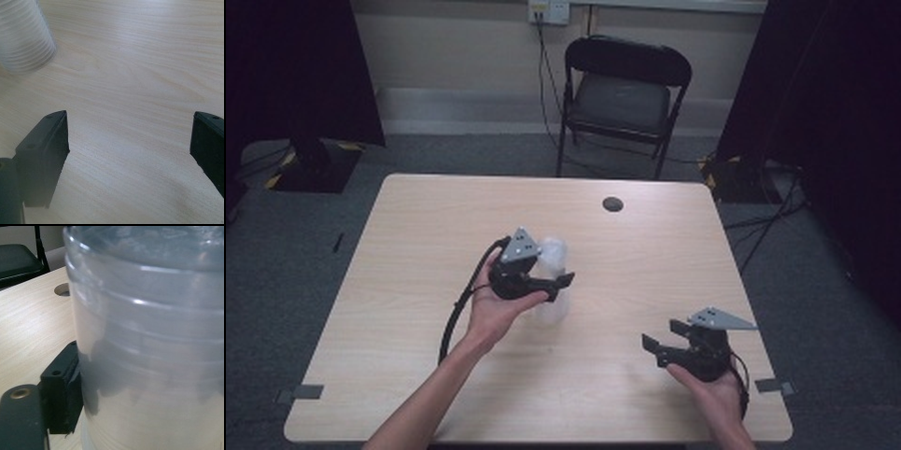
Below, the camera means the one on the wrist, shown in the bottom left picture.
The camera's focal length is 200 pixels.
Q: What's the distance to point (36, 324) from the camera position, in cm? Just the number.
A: 31.8
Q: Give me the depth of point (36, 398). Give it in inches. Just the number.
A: 2.6
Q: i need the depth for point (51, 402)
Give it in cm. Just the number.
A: 7.4
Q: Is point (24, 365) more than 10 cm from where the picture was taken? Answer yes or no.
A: Yes
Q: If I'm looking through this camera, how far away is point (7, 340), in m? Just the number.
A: 0.294
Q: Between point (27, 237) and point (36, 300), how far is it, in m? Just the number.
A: 1.198
